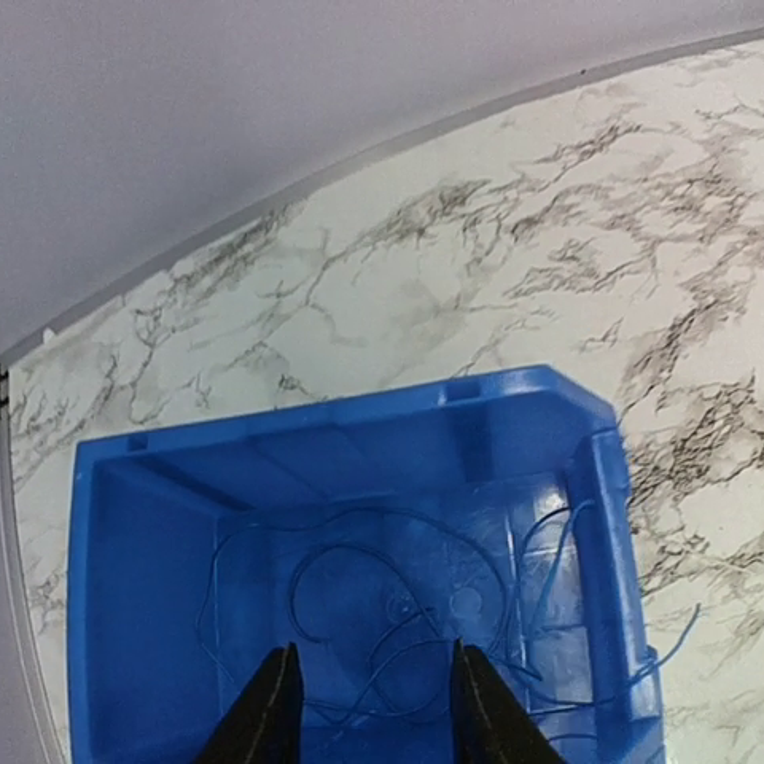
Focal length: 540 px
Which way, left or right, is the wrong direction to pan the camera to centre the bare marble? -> left
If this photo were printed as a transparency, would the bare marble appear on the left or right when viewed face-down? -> left
